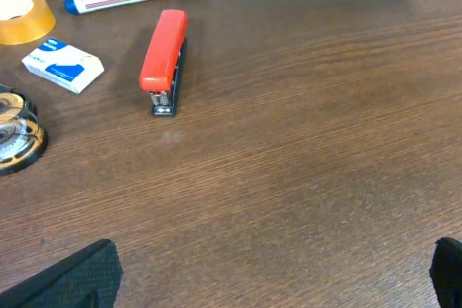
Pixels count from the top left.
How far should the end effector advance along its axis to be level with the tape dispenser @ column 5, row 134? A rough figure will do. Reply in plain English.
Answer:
Only counting the approach direction, the tape dispenser @ column 5, row 134 is forward of the fingertip plane by 12 centimetres.
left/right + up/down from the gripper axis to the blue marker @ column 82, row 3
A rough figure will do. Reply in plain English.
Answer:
To line the gripper up with the blue marker @ column 82, row 3 in its own frame, it should move 18 centimetres to the left and 6 centimetres up.
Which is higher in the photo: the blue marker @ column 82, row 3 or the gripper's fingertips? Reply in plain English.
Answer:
The blue marker @ column 82, row 3 is higher in the photo.
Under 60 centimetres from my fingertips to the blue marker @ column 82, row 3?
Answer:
Yes.
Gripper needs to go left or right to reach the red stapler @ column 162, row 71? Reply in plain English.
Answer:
In this image, the red stapler @ column 162, row 71 sits on the gripper's left.
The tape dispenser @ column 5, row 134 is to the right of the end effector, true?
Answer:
No.
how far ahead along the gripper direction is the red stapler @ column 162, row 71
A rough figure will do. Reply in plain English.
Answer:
Looking down the gripper's axis, the fingertips are behind the red stapler @ column 162, row 71 by 15 centimetres.
